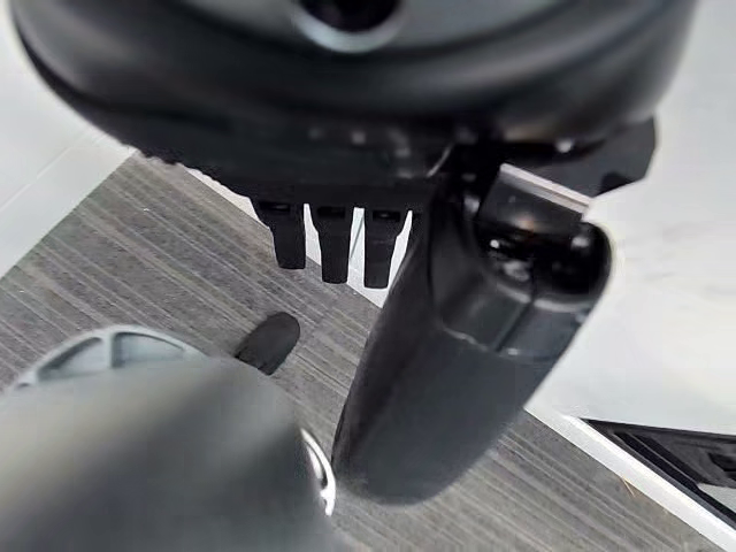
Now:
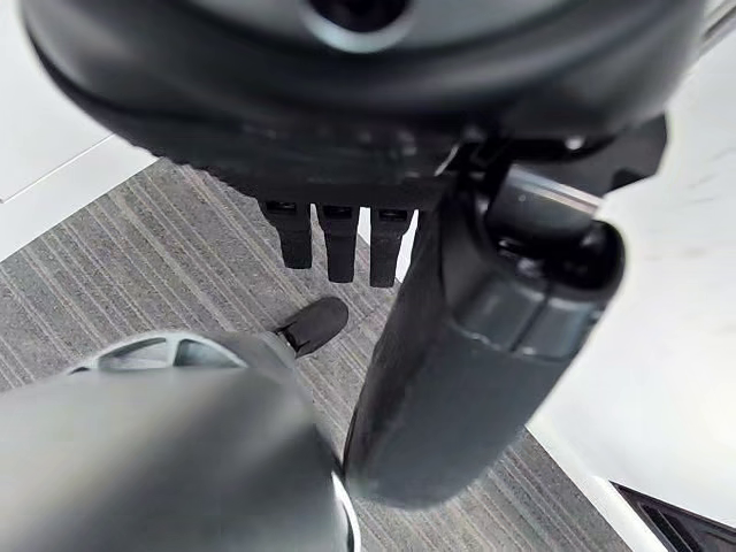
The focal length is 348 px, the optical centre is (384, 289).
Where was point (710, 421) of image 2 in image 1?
[621, 335]
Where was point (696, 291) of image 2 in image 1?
hidden
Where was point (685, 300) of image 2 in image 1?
hidden
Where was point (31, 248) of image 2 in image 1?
out of view
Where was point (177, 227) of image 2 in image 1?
[99, 281]
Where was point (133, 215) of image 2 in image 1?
[49, 281]
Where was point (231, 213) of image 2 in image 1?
[153, 254]
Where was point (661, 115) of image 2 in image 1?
on the gripper
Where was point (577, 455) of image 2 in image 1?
[546, 401]
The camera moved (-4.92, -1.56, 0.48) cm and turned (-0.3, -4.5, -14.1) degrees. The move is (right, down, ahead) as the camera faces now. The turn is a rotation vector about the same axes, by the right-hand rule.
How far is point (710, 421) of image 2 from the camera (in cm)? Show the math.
Match in image 1: (621, 335)
Lens distortion: small
Without the rotation = (621, 335) rotated by (0.3, 4.5, 14.1) degrees = (643, 399)
Parallax in x = 643 - 710 = -67 px
Pixels from centre = 643 - 384 = 259 px
Depth = (focal length * move right - pixels from centre * move ahead) / parallax = (348 * (-4.92) - 259 * 0.48) / (-67) = (-1712.16 - 124.32) / (-67) = -1836.48 / (-67) = 27.4 cm
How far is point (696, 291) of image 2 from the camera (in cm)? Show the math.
Match in image 1: hidden, so can't triangulate
Estimated depth ~ 19.7 cm
